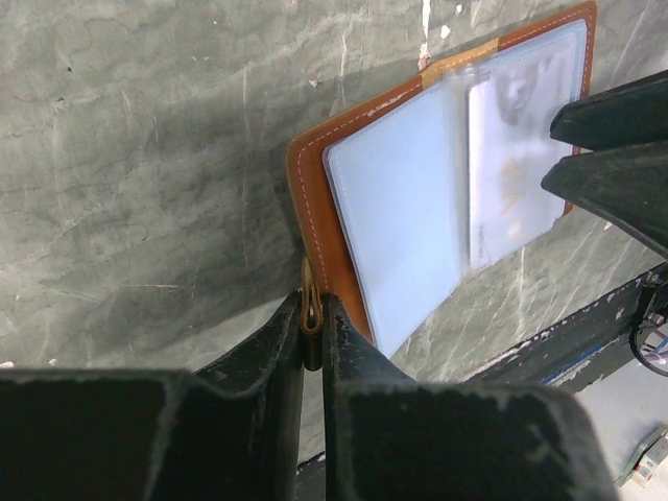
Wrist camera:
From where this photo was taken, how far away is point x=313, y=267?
135 mm
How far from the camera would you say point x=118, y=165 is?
109 mm
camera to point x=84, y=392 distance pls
29 mm
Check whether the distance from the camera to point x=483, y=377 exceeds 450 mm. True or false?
false
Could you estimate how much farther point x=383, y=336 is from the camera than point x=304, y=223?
33 mm
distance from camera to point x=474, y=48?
149 mm
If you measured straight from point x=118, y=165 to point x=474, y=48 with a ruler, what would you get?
128 mm
